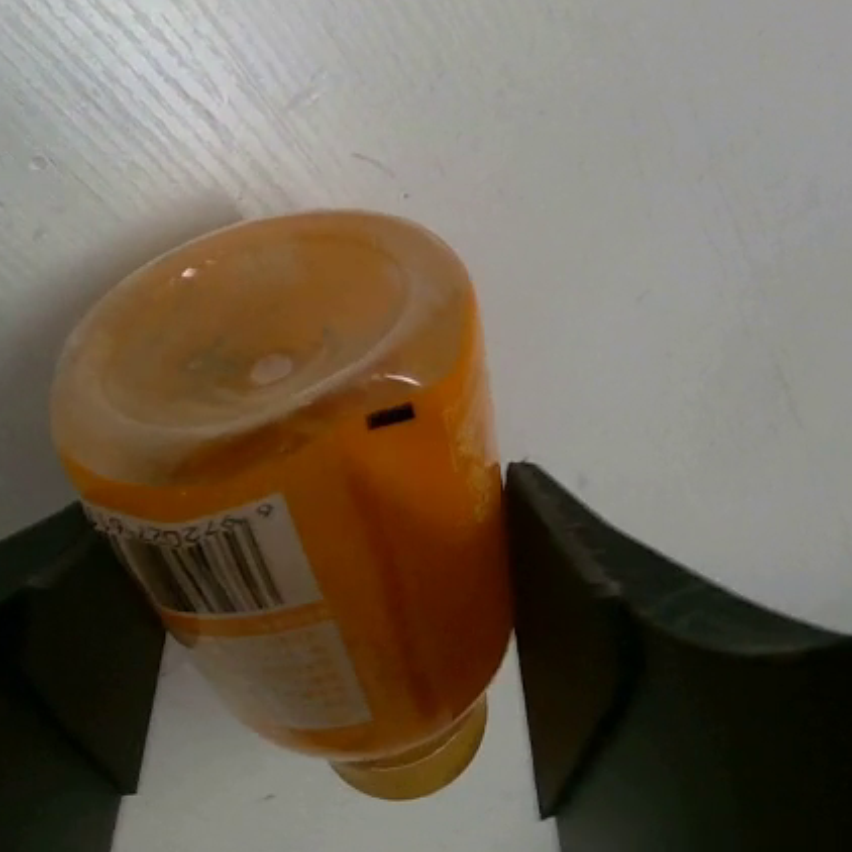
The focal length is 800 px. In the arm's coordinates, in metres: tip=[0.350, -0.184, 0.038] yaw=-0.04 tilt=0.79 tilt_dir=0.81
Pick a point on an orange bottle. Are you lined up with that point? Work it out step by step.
Orange bottle: pixel (273, 429)
Going straight down, the gripper lands at: (343, 474)
Gap right in the picture ~ -0.032 m
Gap up in the picture ~ 0.027 m
Picture right, in the arm's axes = (cos(yaw), sin(yaw)) = (cos(-0.04), sin(-0.04)) = (0.999, -0.040)
Picture up, in the arm's axes = (-sin(yaw), cos(yaw)) = (0.040, 0.999)
Move = gap right * picture right + gap up * picture up = -0.032 * (0.999, -0.040) + 0.027 * (0.040, 0.999) = (-0.031, 0.028) m
Target = tip + move = (0.350, -0.184) + (-0.031, 0.028) = (0.319, -0.156) m
Distance to move = sqrt((-0.031)**2 + 0.028**2) = 0.042 m
Lined up (within 0.02 m)? 0.042 >= 0.02, so no
